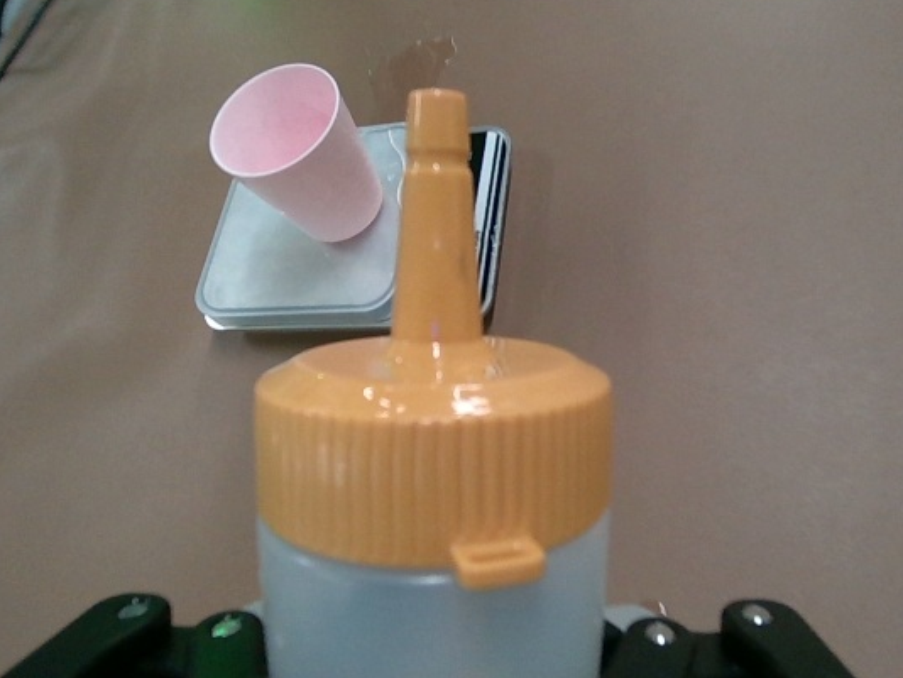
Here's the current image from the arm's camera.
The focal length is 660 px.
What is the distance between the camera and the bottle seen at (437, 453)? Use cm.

7.5 centimetres.

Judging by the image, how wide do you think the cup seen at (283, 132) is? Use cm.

6.7 centimetres.

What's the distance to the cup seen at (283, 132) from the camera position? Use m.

0.388 metres.

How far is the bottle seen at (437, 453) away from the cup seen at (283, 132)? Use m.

0.361 metres.

